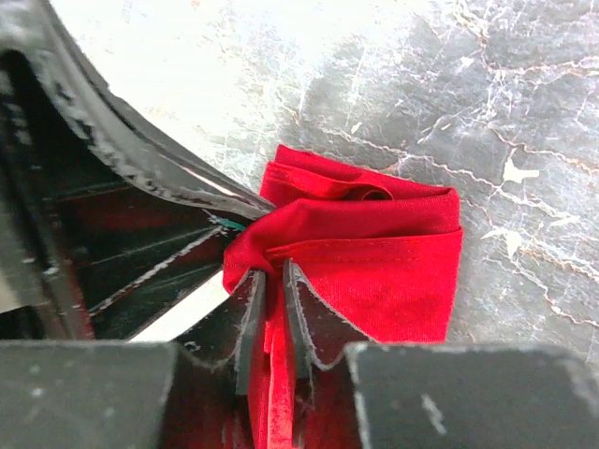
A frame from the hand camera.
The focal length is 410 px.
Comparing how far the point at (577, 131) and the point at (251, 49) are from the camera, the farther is the point at (251, 49).
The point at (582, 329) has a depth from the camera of 14.0 cm.
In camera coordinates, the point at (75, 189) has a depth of 7.8 cm.
